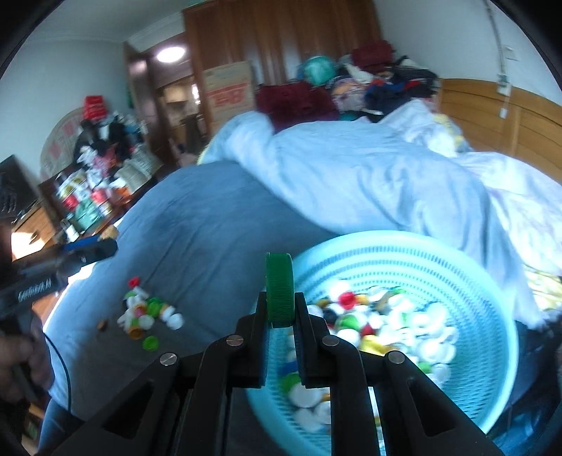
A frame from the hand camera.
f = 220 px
Which side of the photo is the light blue plastic basket at column 457, row 277 not on, left or right?
[a] left
[b] right
=> [a]
To bring the light blue plastic basket at column 457, row 277 to the middle of the view, should the viewport pan left or right?
[a] right
[b] left
=> [a]
